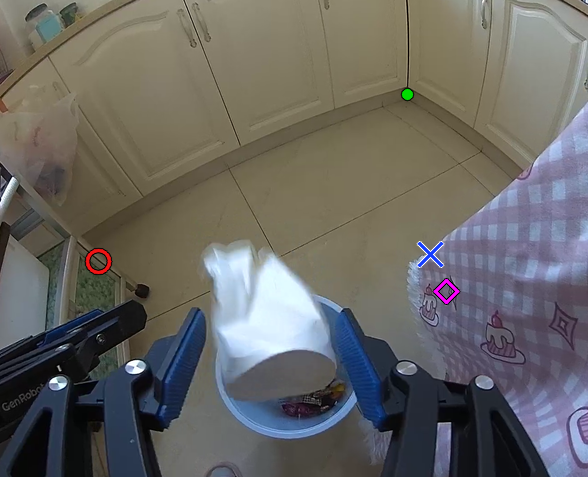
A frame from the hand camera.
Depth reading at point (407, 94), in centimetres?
117.6
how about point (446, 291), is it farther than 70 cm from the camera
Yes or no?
no
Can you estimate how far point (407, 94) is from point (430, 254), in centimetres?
119.8
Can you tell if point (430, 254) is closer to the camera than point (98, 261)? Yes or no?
yes
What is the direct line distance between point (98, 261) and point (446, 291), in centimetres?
79.8
